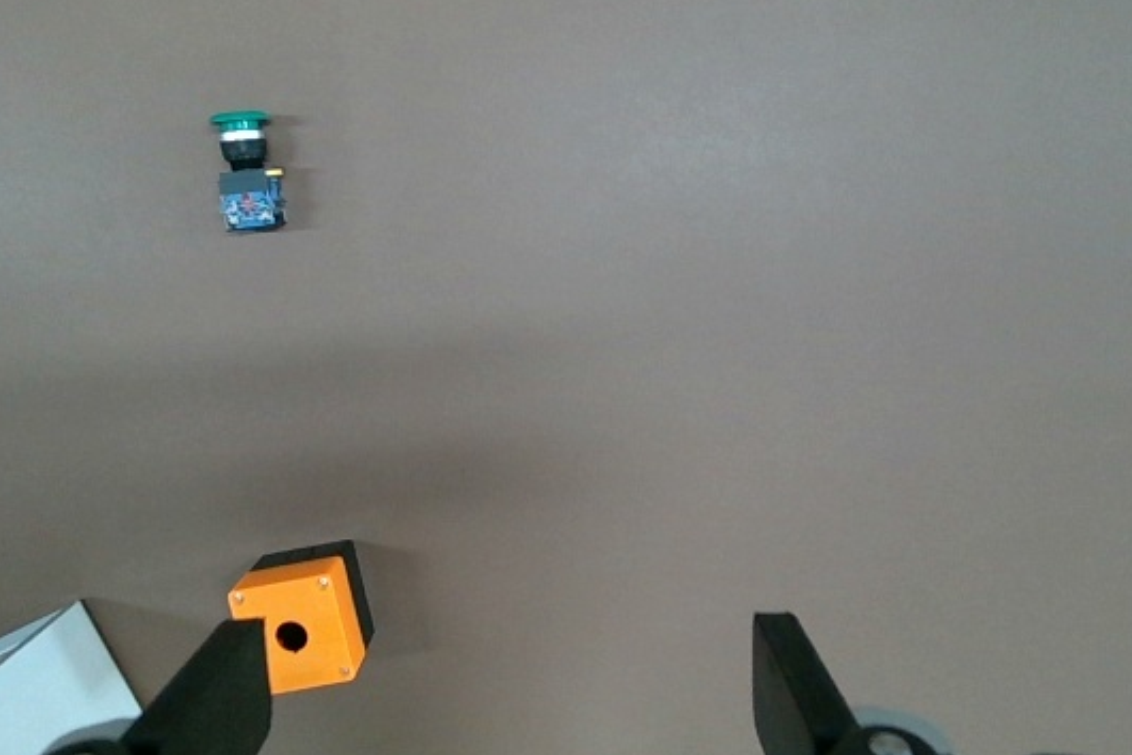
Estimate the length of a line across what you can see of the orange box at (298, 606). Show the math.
Physical size ≈ 9.7 cm
Endpoints: (285, 551), (317, 686)
Size in pixels = sqrt((317 - 285)^2 + (686 - 551)^2) = 139 px
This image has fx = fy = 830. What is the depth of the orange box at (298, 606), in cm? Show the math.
Depth = focal length * physical size / size in pixels = 830 * 9.7 / 139 = 57.9 cm
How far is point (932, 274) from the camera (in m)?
0.589
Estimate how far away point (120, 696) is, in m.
0.607
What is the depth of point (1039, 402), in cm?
60.2
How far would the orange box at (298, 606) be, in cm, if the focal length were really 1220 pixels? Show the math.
Depth = focal length * physical size / size in pixels = 1220 * 9.7 / 139 = 85.1 cm
